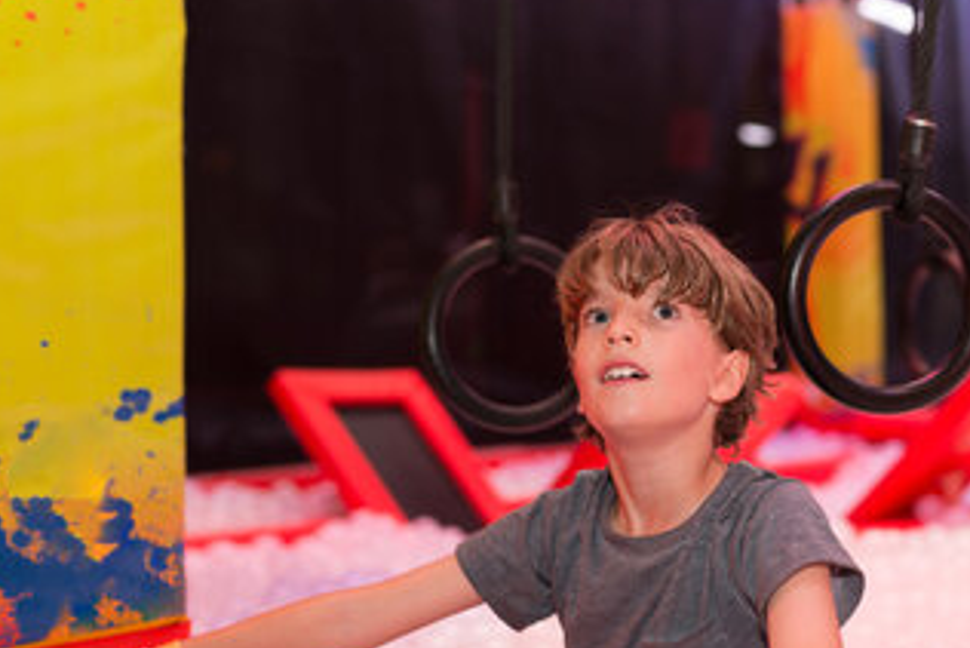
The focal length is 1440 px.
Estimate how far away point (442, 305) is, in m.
1.375
